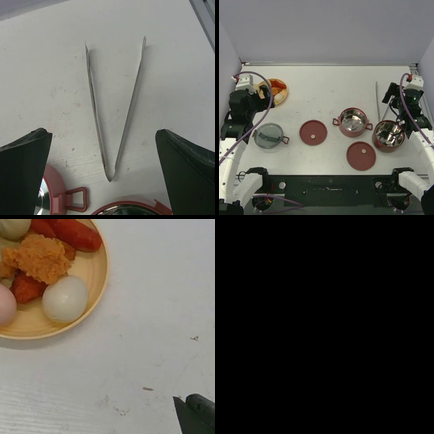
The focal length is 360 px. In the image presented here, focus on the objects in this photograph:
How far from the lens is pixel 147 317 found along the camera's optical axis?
1.479 ft

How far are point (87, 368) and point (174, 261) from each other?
0.624 feet

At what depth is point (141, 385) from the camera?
416 mm

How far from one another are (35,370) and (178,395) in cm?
16.7

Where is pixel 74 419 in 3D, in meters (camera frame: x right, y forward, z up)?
(-0.036, 0.384, -0.100)

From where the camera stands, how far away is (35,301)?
1.365 feet

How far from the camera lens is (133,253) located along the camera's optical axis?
48.1 centimetres

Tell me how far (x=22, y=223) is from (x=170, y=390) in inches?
9.87

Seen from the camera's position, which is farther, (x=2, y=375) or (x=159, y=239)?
(x=159, y=239)

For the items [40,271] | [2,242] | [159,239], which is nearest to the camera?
[40,271]

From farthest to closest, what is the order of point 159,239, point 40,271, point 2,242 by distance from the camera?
point 159,239 > point 2,242 > point 40,271

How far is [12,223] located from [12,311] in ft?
0.32

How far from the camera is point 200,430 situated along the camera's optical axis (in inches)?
4.91

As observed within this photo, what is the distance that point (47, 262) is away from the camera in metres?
0.37

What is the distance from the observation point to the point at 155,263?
1.585ft

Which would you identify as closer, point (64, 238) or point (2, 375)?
point (2, 375)

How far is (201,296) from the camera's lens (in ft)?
1.58

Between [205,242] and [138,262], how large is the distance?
107 millimetres

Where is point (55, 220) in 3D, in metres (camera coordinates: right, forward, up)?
(-0.062, 0.434, 0.123)

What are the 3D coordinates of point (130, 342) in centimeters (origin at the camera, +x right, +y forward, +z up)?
(2.7, 43.3, -1.9)

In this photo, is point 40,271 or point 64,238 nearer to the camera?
point 40,271

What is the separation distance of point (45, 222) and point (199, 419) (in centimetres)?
36.1

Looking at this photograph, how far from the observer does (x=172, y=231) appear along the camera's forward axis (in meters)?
0.51
